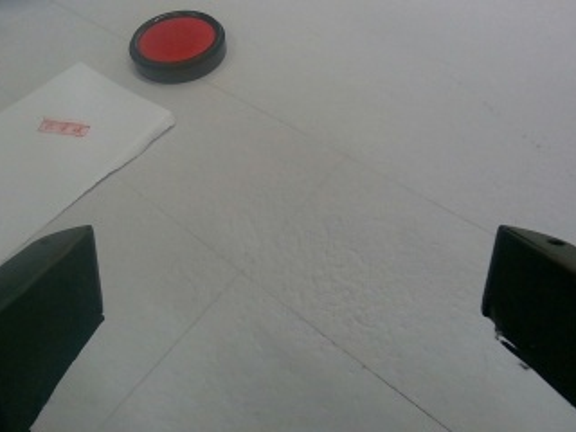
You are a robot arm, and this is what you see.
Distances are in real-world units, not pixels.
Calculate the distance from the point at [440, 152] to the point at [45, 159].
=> 23.4 cm
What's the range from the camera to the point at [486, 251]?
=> 19.5 cm
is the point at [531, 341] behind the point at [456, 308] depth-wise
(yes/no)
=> no
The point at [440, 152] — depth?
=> 22.8 cm
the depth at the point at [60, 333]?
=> 7.0 cm
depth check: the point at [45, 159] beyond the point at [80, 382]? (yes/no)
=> yes
